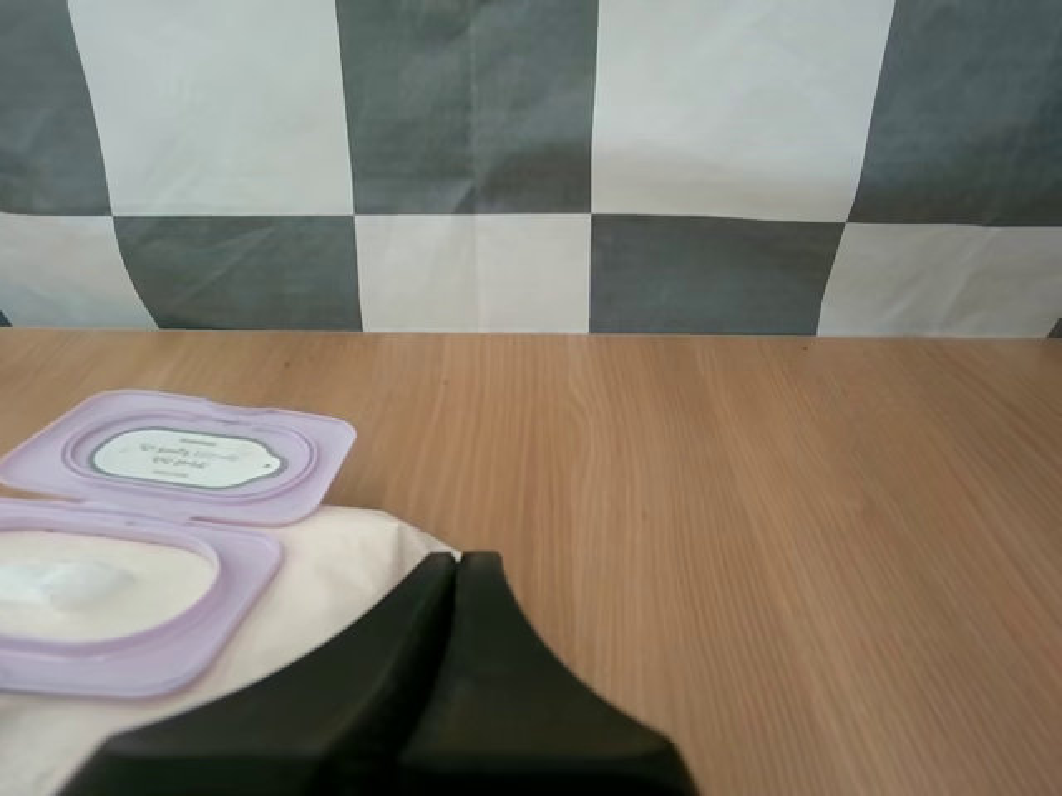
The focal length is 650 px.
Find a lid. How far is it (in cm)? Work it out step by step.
Location: (160, 455)
Edge pixels: (34, 435), (330, 479)
Span in the image = √((330 − 34)² + (479 − 435)²) = 299 px
True span ≈ 11.0 cm
Depth = focal length × true span / span in the image = 650 × 11.0 / 299 = 23.9 cm
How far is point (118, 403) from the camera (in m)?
0.258
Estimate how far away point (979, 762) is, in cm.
20.6
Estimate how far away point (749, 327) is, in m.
0.442
